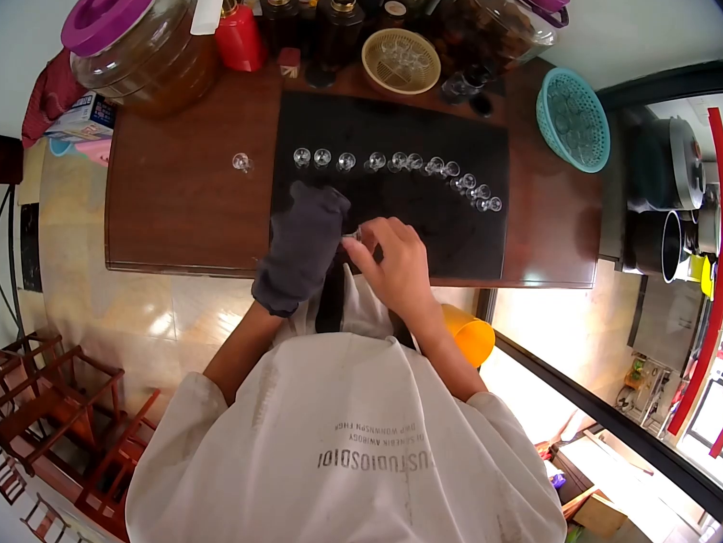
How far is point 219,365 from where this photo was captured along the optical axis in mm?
330

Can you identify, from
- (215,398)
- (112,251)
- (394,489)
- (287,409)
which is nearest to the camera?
(394,489)

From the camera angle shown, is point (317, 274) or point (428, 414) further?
point (317, 274)

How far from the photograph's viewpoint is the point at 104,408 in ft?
3.52

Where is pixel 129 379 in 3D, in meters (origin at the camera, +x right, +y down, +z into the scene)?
(-1.308, 0.624, 1.212)

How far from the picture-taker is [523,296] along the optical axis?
1.64 metres

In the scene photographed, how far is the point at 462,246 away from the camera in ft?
2.05

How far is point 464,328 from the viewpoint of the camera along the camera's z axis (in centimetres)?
124.1

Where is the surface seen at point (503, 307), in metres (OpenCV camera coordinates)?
(0.872, 0.219, 1.661)

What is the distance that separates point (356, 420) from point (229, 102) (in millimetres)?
612

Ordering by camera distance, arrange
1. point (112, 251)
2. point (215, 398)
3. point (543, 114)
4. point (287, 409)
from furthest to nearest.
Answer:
1. point (543, 114)
2. point (112, 251)
3. point (215, 398)
4. point (287, 409)

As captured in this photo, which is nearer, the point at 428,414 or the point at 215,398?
the point at 428,414

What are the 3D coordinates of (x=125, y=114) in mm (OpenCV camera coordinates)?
(-533, -359, 437)

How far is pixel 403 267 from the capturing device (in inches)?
12.46

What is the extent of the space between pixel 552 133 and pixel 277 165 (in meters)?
0.64

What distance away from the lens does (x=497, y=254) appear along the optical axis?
65.8cm

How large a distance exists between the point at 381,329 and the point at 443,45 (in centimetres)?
56.4

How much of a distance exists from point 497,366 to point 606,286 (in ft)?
3.63

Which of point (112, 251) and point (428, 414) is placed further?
point (112, 251)

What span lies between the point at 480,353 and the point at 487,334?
0.10 metres

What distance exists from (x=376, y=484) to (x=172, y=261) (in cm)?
56.0

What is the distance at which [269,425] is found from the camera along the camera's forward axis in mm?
220

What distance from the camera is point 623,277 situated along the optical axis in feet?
5.21
